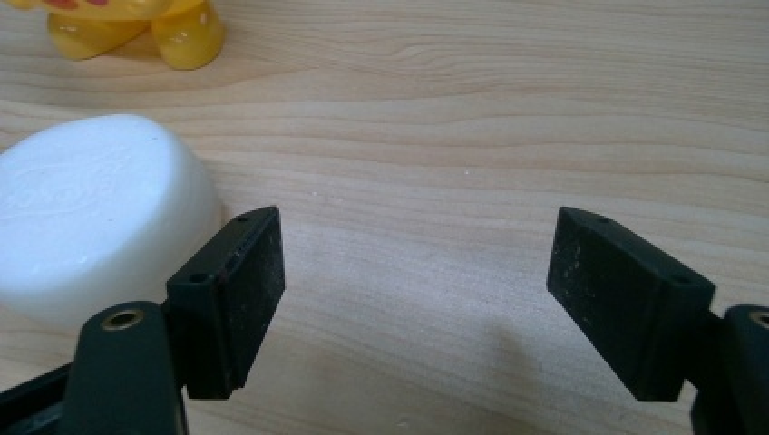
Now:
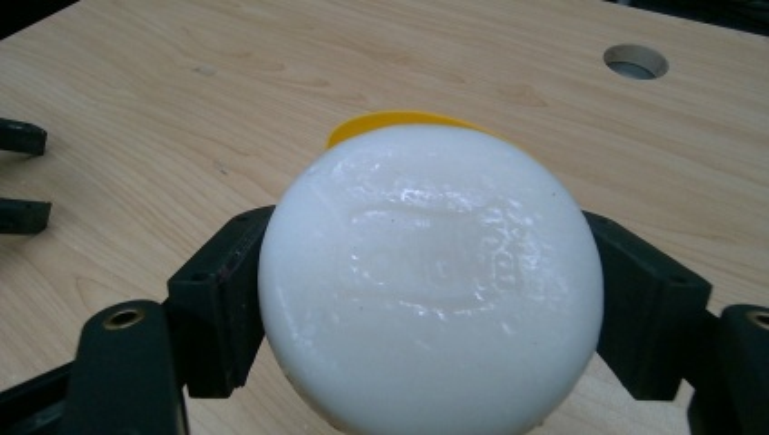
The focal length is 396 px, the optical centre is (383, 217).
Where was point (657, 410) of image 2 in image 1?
[382, 108]
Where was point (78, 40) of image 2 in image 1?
out of view
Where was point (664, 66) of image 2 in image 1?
out of view
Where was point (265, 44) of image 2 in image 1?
out of view
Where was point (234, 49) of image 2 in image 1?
out of view
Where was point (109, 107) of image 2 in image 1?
out of view
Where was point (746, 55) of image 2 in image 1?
out of view
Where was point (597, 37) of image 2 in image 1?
out of view
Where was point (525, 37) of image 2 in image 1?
out of view
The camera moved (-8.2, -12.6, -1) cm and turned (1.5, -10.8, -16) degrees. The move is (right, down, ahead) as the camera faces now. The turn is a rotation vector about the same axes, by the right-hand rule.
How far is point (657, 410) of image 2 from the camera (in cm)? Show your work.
Same point in image 1: (382, 108)
Lens distortion: small
Corrected for the turn = (382, 108) rotated by (-1.5, 10.8, 16) degrees = (486, 131)
Shift in y = 131 - 410 = -279 px
Pixels from centre = 131 - 217 = -86 px
Depth = (focal length * move down - pixels from centre * move ahead) / shift = (396 * (-12.6) - (-86) * (-1)) / (-279) = (-4989.6 - 86) / (-279) = -5075.6 / (-279) = 18.2 cm
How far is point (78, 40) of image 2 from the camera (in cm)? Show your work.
Same point in image 1: out of view, so can't triangulate
Depth ~ 38.8 cm
